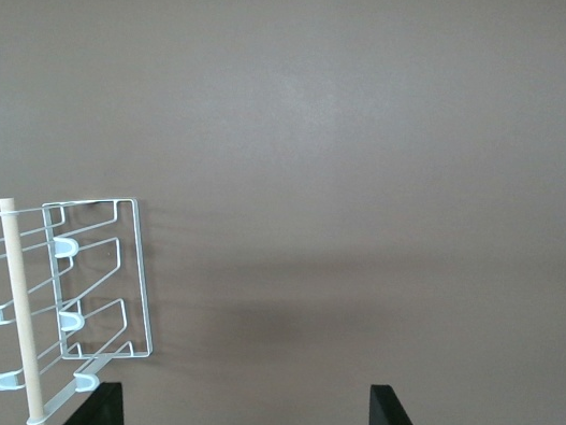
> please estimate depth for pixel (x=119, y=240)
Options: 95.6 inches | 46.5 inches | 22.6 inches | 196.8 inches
22.6 inches
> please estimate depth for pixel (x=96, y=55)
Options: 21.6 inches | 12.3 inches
21.6 inches
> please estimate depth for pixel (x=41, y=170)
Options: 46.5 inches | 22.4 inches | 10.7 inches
22.4 inches
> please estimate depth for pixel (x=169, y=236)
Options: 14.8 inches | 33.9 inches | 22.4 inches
22.4 inches
